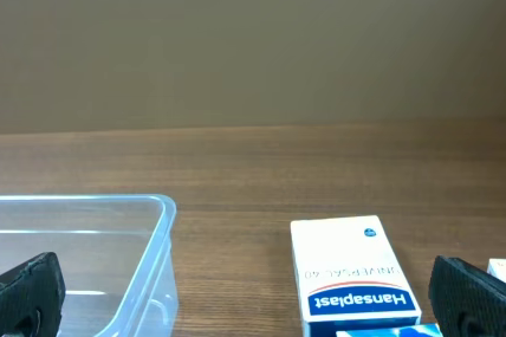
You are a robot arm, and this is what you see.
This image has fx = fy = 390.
Question: If you covered the right half of this photo with your hand, would most of the box at (352,287) still be visible?
Answer: no

Question: Moving sideways at a steady speed, the box at (352,287) would exit the picture slowest by heading which way, right or left?
Answer: left

